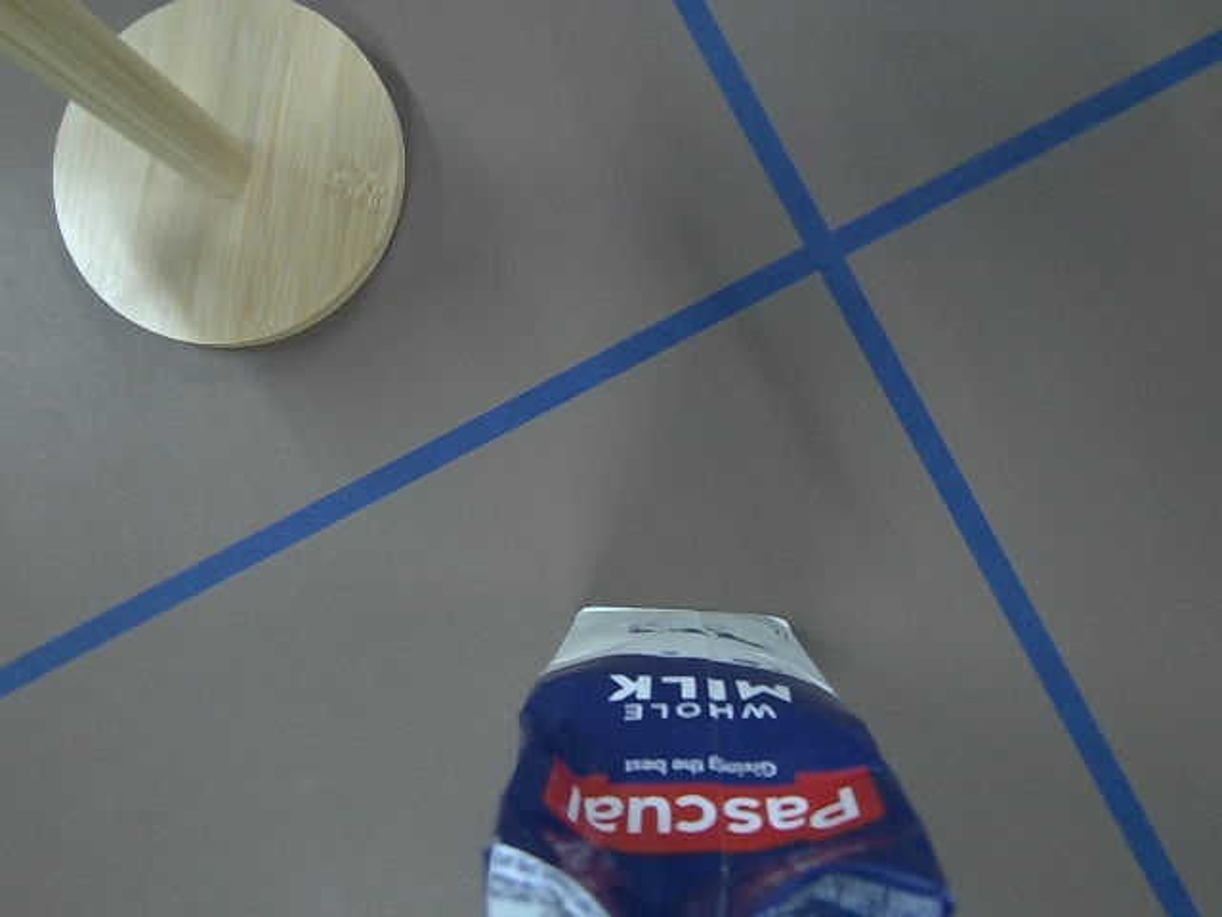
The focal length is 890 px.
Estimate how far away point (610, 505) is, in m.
0.320
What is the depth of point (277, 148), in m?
0.320
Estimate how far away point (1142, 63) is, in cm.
31.3
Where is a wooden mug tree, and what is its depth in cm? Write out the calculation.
Position in the image: (231, 161)
Opposite edges: (54, 172), (405, 172)
Apparent span = 405 - 54 = 351 px
Actual span ≈ 13.2 cm
Depth = focal length * actual span / apparent span = 890 * 13.2 / 351 = 33.5 cm
